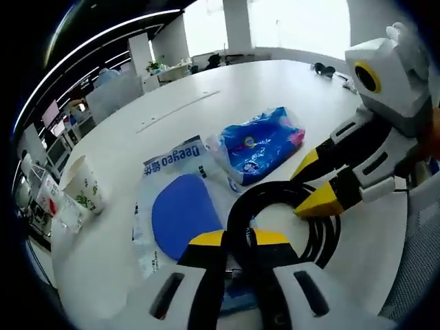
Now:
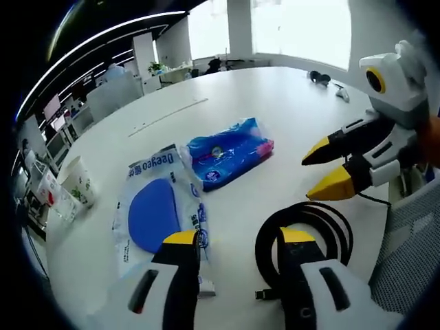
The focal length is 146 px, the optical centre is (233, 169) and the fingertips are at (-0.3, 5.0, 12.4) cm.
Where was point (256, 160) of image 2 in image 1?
[292, 150]
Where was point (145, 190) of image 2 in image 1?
[169, 187]
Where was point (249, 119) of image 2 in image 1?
[278, 108]
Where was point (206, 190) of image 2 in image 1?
[246, 184]
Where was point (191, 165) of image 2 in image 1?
[227, 157]
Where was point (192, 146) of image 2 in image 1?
[227, 135]
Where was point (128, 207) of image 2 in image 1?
[151, 209]
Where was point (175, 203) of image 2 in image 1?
[211, 199]
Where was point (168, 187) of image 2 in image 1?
[199, 182]
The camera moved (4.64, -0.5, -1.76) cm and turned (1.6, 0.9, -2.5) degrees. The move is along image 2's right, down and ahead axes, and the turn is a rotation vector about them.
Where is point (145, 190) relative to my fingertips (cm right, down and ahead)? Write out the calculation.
Match in image 1: (169, 187)
Lens distortion: too large to triangulate
Depth ≈ 18.2 cm
Right of the camera ≈ -12.8 cm
Down from the camera ≈ 3.0 cm
Offset = (right, down, depth) - fingertips = (-12.8, 3.0, 18.2) - (-0.3, 5.0, 12.4) = (-12.5, -2.0, 5.8) cm
Is that point where the fingertips would close? no
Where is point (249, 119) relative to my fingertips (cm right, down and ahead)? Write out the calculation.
Match in image 1: (278, 108)
Lens distortion: too large to triangulate
Depth ≈ 23.8 cm
Right of the camera ≈ 2.6 cm
Down from the camera ≈ -8.4 cm
Offset = (right, down, depth) - fingertips = (2.6, -8.4, 23.8) - (-0.3, 5.0, 12.4) = (2.9, -13.4, 11.4) cm
Is that point where the fingertips would close? no
